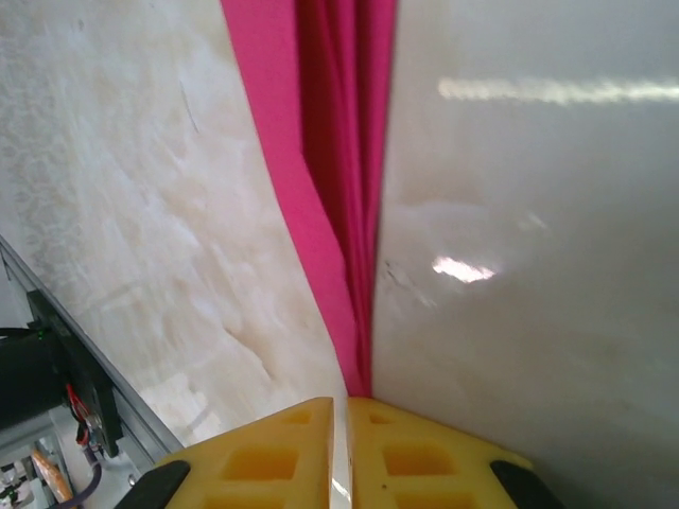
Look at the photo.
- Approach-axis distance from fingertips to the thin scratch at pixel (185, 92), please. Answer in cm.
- That'd be 4.5 cm.
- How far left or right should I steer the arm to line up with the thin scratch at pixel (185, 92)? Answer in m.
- 0.040 m left or so.
